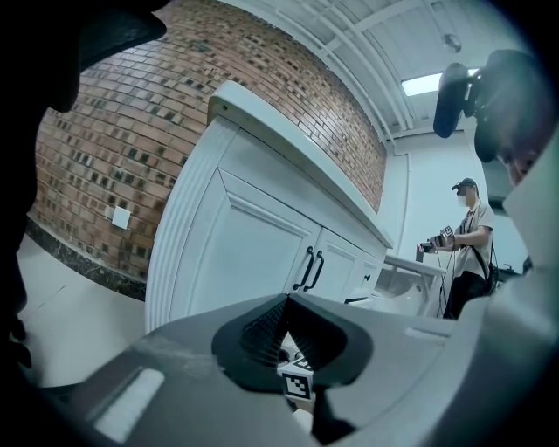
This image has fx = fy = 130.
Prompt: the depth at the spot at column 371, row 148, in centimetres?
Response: About 137.9 cm.

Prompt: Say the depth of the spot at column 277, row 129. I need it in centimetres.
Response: About 20.2 cm.

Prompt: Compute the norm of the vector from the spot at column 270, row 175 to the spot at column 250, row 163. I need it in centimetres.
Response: About 4.7 cm.

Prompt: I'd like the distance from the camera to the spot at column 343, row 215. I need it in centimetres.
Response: About 39.5 cm.

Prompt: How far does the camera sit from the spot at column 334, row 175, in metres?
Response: About 0.292 m.

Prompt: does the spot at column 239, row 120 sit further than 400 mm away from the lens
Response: No.

